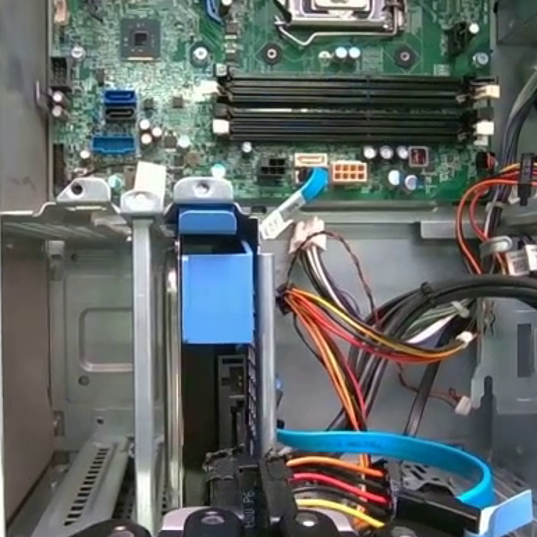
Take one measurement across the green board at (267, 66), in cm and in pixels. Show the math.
Real size ≈ 22.8 cm
Edge pixels: (74, 66), (482, 66)
Size in the image = 482 - 74 = 408 px
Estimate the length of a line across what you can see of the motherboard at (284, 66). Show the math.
Real size ≈ 24.4 cm
Edge pixels: (50, 66), (489, 66)
Size in the image = 489 - 50 = 439 px
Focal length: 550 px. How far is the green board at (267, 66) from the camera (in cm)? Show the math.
Depth = focal length · real size / size in the image = 550 · 22.8 / 408 = 30.7 cm
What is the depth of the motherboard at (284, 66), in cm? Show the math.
Depth = focal length · real size / size in the image = 550 · 24.4 / 439 = 30.6 cm
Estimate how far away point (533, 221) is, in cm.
26.8
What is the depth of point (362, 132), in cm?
30.2
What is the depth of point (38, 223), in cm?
19.3
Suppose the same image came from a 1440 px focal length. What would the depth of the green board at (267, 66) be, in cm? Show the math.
Depth = focal length · real size / size in the image = 1440 · 22.8 / 408 = 80.5 cm
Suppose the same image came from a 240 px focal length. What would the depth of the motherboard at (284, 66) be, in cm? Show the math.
Depth = focal length · real size / size in the image = 240 · 24.4 / 439 = 13.3 cm
